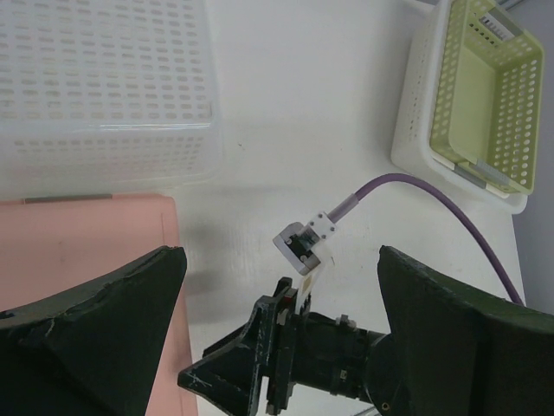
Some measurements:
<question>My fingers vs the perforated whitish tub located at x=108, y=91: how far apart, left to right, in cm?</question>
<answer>15.2 cm left.</answer>
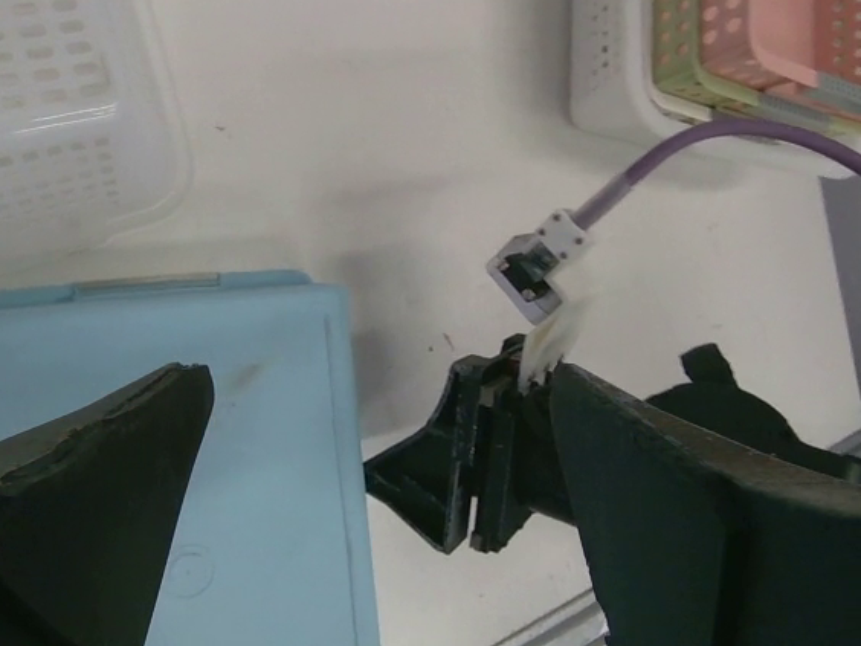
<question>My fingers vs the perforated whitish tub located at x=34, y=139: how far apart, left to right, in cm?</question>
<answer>14.8 cm left.</answer>
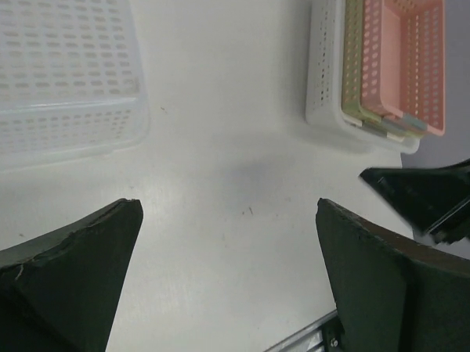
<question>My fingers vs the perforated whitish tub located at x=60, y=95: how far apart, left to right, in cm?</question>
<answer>15.6 cm left.</answer>
